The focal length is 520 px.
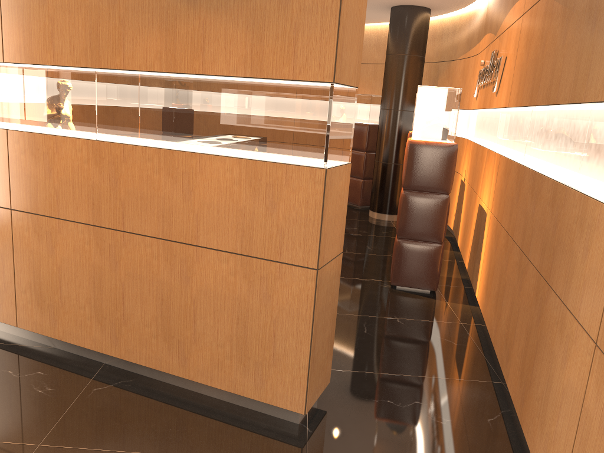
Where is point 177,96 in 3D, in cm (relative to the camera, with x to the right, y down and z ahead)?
(-66, -69, 279)

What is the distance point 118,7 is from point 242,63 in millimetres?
814

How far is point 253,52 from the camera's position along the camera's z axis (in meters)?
2.57

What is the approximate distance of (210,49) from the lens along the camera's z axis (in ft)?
8.72

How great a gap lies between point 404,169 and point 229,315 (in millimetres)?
2747

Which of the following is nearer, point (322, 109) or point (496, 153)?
point (322, 109)

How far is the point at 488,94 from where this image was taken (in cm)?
575

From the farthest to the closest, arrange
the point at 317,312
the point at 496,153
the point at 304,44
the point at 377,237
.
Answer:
the point at 377,237 → the point at 496,153 → the point at 317,312 → the point at 304,44

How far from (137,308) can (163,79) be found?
1352 mm

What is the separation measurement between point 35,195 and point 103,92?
0.87 meters

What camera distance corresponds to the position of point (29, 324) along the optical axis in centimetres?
355

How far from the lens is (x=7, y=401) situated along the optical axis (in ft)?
9.62

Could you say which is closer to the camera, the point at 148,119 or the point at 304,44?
the point at 304,44

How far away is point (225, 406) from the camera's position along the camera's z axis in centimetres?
305

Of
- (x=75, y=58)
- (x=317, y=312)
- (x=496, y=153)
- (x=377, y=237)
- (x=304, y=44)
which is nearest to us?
(x=304, y=44)

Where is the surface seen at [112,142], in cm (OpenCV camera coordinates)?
(-109, -48, 301)

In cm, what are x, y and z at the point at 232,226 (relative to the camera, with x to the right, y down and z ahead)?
(-37, 0, 280)

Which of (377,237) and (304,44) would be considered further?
(377,237)

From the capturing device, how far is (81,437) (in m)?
2.68

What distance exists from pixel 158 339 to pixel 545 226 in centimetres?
232

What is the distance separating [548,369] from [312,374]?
1185 millimetres

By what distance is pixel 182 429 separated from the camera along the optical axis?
2806mm

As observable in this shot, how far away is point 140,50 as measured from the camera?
2816mm
